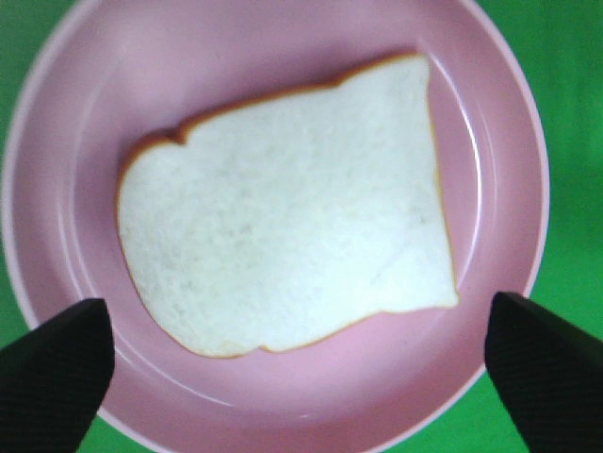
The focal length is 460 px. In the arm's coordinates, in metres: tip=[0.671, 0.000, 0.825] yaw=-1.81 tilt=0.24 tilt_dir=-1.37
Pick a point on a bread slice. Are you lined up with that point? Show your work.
Bread slice: at (285, 226)
Spot straight below the gripper: (259, 241)
Error right in the picture ≈ 0.010 m
Error up in the picture ≈ 0.006 m
Picture right, in the arm's axes = (cos(yaw), sin(yaw)) = (cos(-1.81), sin(-1.81)) = (-0.237, -0.972)
Picture up, in the arm's axes = (-sin(yaw), cos(yaw)) = (0.972, -0.237)
Move = error right × picture right + error up × picture up = 0.010 × (-0.237, -0.972) + 0.006 × (0.972, -0.237) = (0.003, -0.011) m
Goal = tip + move = (0.671, 0.000) + (0.003, -0.011) = (0.674, -0.011) m
Distance to move = √(0.003² + (-0.011)²) = 0.011 m
Lined up (within 0.02 m)? 0.011 < 0.02, so yes
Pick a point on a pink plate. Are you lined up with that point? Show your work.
Pink plate: at (124, 70)
Spot straight below the gripper: (259, 241)
Error right in the picture ≈ -0.047 m
Error up in the picture ≈ 0.064 m
Picture right, in the arm's axes = (cos(yaw), sin(yaw)) = (cos(-1.81), sin(-1.81)) = (-0.237, -0.972)
Picture up, in the arm's axes = (-sin(yaw), cos(yaw)) = (0.972, -0.237)
Move = error right × picture right + error up × picture up = -0.047 × (-0.237, -0.972) + 0.064 × (0.972, -0.237) = (0.073, 0.031) m
Goal = tip + move = (0.671, 0.000) + (0.073, 0.031) = (0.744, 0.031) m
Distance to move = √(0.073² + 0.031²) = 0.079 m
Lined up (within 0.02 m)? 0.079 ≥ 0.02, so no
